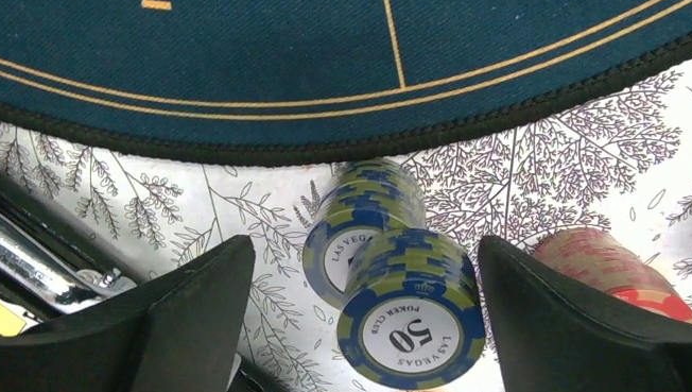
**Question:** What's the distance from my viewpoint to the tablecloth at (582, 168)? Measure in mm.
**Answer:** 160 mm

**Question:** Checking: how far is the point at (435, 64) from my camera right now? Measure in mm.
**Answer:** 150 mm

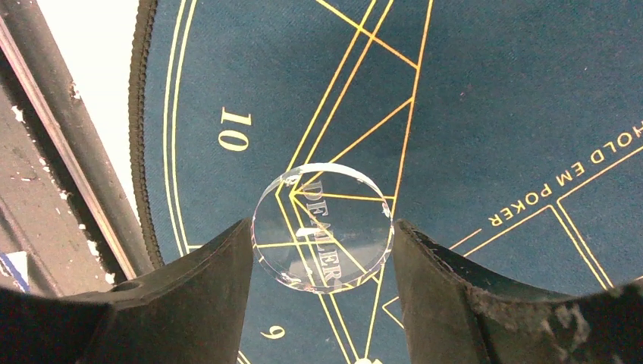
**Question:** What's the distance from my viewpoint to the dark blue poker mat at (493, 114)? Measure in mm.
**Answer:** 171 mm

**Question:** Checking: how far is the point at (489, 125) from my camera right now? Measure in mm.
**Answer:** 174 mm

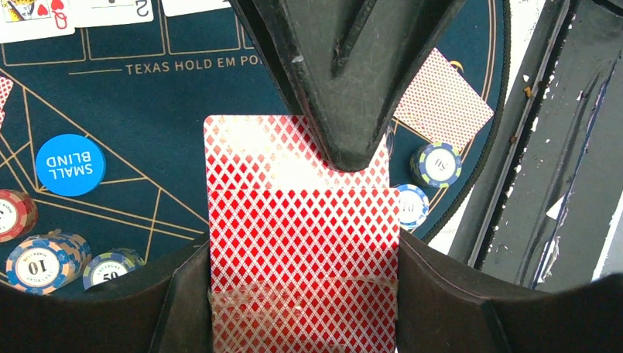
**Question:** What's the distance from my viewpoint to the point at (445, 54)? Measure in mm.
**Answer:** 315 mm

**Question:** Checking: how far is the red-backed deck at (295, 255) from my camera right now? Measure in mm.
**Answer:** 109 mm

